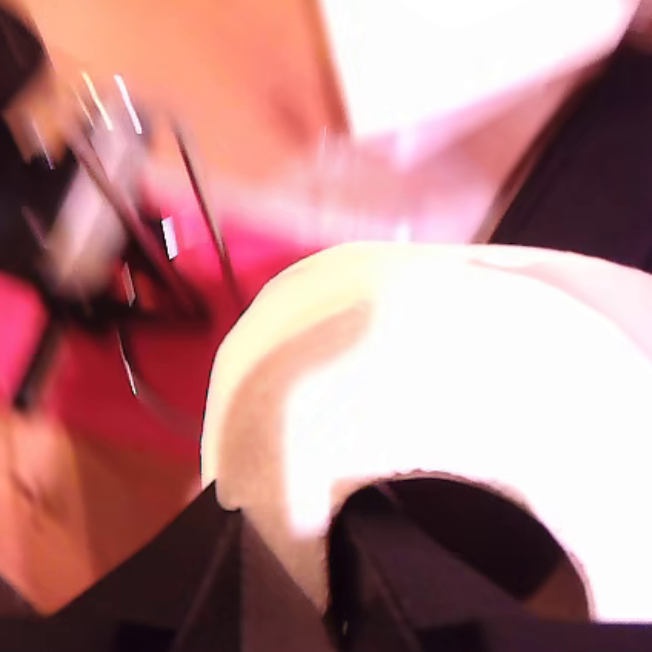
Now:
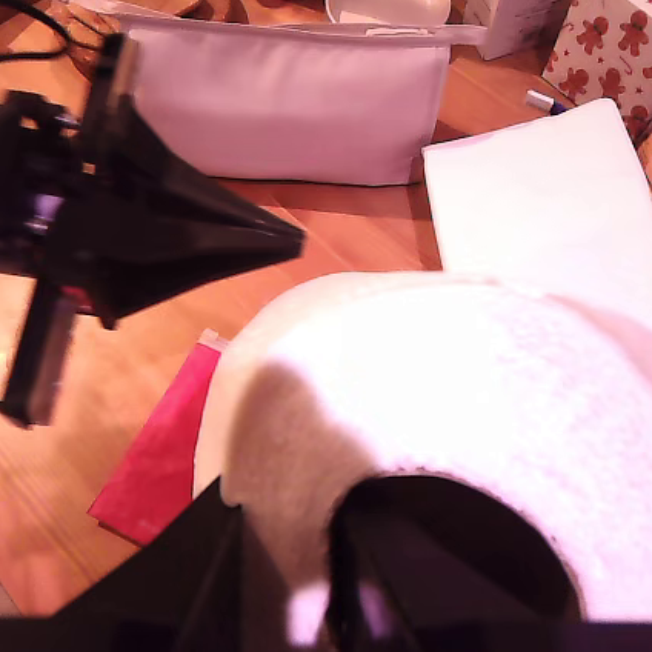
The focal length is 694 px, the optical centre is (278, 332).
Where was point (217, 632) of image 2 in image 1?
on the gripper
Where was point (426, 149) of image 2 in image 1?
out of view
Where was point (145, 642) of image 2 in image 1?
on the gripper
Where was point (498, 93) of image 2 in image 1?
out of view
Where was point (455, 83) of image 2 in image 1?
out of view
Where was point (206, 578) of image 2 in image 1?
on the gripper
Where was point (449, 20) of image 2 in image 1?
out of view
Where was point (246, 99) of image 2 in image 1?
out of view
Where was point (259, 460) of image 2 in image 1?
moved
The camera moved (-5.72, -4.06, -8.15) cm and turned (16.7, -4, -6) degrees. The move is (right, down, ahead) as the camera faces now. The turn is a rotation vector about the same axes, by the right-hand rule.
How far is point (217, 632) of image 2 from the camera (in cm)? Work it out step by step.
Match in image 1: it moves with the camera, so can't triangulate
Depth by eye ≈ 9.3 cm
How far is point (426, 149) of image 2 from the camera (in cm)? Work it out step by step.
Match in image 1: out of view, so can't triangulate
Depth by eye ≈ 58.1 cm
